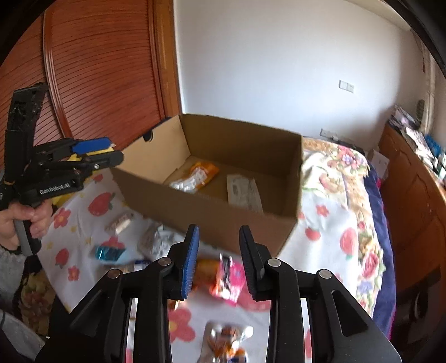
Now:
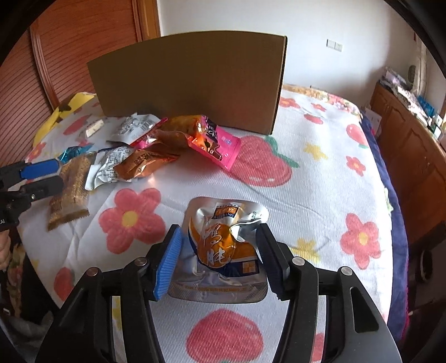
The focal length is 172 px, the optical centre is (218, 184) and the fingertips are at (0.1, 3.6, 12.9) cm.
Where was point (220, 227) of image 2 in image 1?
[226, 344]
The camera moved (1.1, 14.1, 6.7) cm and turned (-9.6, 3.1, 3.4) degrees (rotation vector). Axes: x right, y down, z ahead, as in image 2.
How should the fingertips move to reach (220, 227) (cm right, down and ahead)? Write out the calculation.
Same point in image 1: (226, 344)
Lens distortion: too large to triangulate
Depth ≈ 10.8 cm
Right of the camera = (x - centre x) × depth / focal length = (220 - 218) × 10.8 / 172 = 0.1 cm
Down from the camera = (y - centre y) × depth / focal length = (227 - 184) × 10.8 / 172 = 2.7 cm
Offset = (right, down, depth) - fingertips = (0.1, 2.7, 10.8) - (0.1, 3.6, 12.9) = (0.0, -0.9, -2.1) cm
Between the fingers? maybe
